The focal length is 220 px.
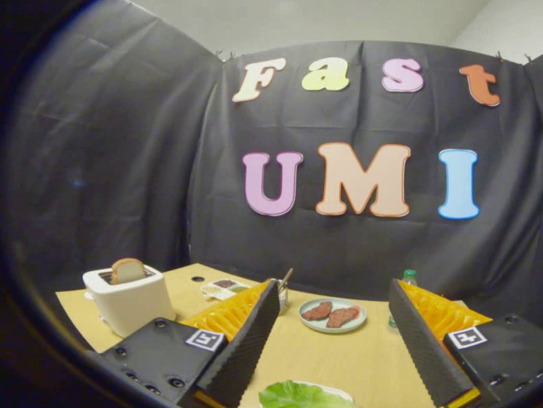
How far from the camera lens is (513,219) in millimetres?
457

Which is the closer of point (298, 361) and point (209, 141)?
point (298, 361)

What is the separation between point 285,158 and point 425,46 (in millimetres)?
956

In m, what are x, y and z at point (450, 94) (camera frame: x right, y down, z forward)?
(0.688, -0.528, 0.591)

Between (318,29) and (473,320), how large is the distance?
206.7cm

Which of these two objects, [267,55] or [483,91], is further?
[267,55]

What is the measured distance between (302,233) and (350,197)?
247 millimetres

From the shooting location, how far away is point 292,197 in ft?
2.942

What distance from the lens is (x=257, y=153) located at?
987 millimetres

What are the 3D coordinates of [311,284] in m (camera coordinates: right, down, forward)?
(0.144, 0.381, 0.861)

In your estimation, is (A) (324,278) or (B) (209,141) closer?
(A) (324,278)

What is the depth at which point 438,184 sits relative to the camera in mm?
629

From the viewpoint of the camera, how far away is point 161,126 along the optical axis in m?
0.947

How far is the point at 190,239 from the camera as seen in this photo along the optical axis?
1139mm

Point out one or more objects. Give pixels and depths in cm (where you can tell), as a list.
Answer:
- pale plate (322,328): 49.4 cm
- green-capped bottle (407,278)
- white toaster (129,303)
- green lettuce leaf (304,400)
- wooden table (335,356): 40.0 cm

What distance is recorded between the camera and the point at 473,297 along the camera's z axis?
529mm

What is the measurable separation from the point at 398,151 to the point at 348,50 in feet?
2.228

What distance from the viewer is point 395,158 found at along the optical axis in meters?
0.705
